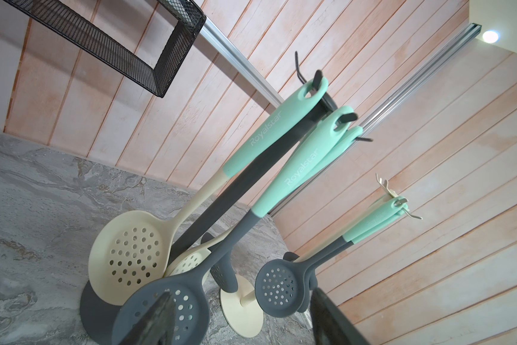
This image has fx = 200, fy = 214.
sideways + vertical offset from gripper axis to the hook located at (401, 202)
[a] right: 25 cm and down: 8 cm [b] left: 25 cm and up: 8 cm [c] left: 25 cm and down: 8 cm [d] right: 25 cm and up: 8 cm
a
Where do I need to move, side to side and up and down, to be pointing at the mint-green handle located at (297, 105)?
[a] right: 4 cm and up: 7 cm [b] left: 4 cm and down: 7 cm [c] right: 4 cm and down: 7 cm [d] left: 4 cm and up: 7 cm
a
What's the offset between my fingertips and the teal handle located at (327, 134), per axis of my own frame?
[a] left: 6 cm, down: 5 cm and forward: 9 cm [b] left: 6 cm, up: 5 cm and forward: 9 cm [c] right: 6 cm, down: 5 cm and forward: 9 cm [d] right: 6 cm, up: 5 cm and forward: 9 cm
d
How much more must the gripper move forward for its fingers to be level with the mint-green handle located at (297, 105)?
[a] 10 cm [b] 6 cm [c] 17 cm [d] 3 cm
a
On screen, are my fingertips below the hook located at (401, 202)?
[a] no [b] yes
b
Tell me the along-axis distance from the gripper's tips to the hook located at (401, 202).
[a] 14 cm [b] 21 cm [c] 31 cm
b
